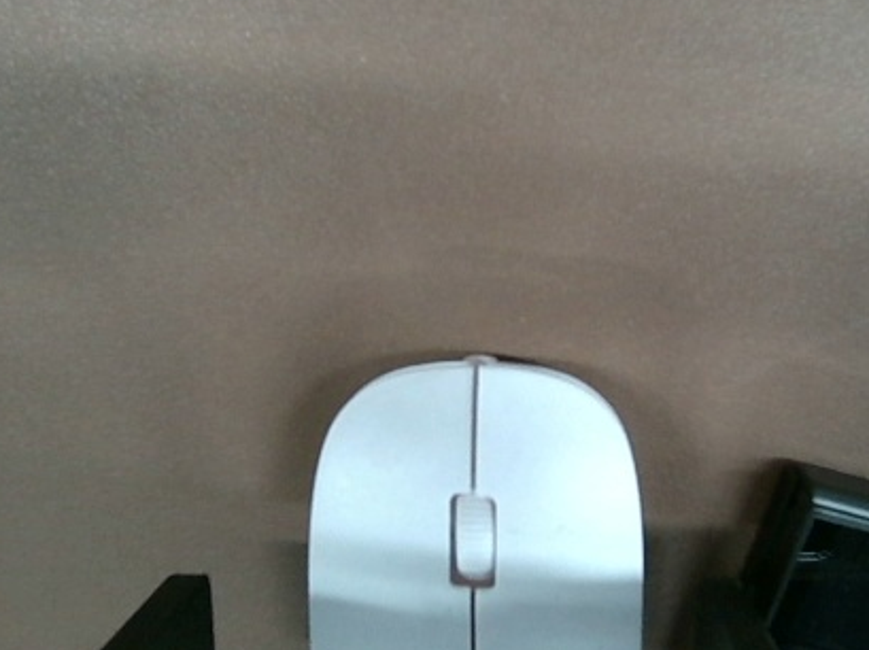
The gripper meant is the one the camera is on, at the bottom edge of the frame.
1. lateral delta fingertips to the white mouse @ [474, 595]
Around 0.5cm right.
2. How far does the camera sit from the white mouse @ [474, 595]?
13.5cm from the camera.
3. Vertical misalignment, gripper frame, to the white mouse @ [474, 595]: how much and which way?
Target offset 1.9cm up.
